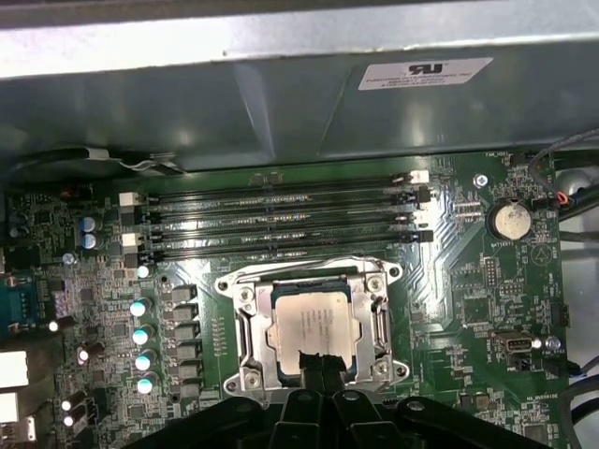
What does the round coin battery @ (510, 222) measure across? 0.024 m.
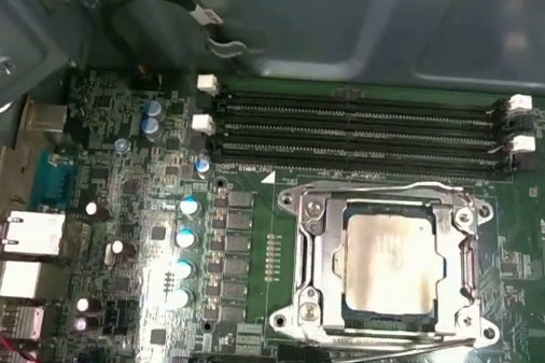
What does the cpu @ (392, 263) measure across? 0.045 m.
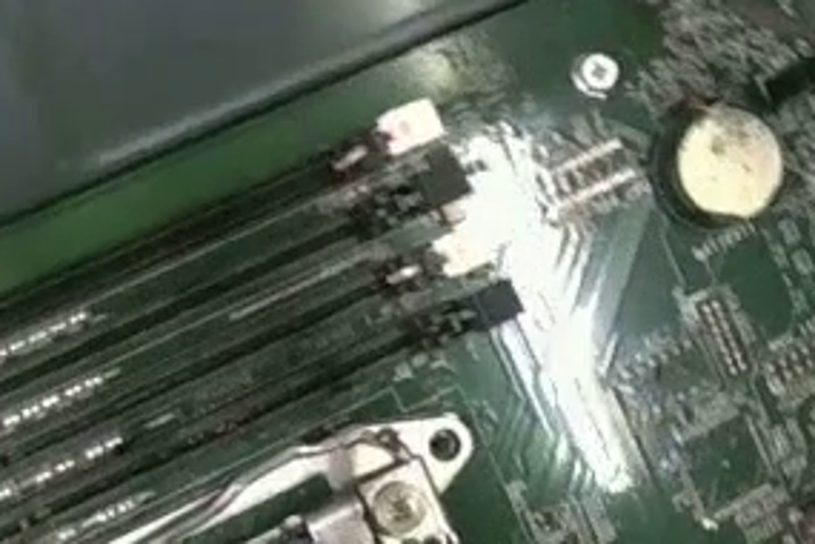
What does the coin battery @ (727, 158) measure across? 0.023 m.
